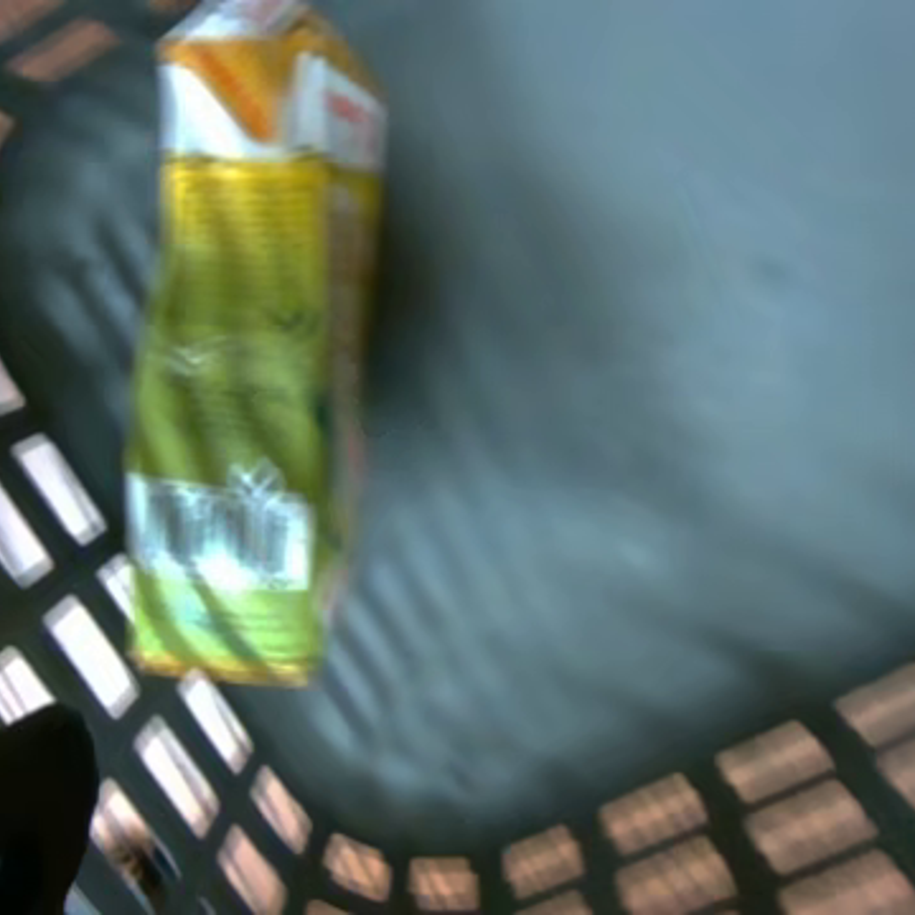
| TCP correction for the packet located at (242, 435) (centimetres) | left 5 and up 0 |
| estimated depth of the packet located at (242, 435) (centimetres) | 16 |
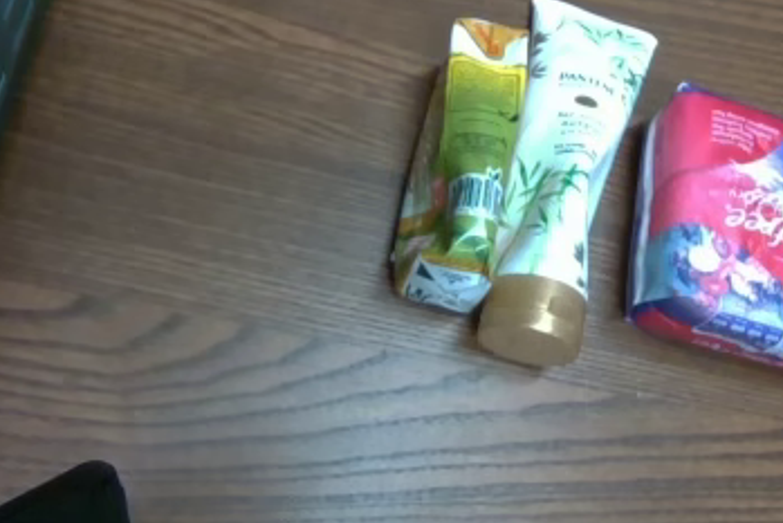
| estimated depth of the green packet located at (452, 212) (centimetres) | 31 |
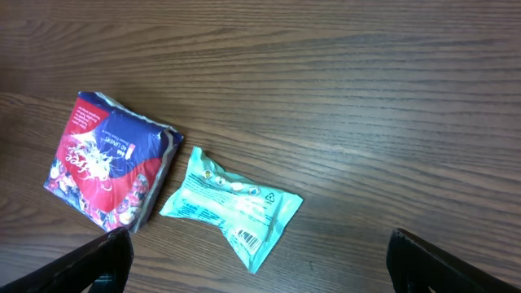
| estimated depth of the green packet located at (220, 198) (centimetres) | 26 |
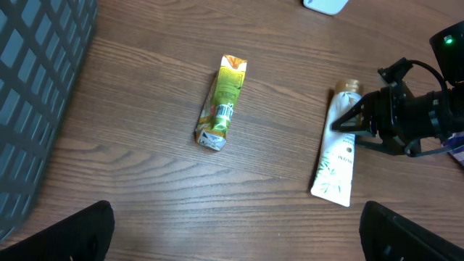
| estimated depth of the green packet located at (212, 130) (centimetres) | 31 |
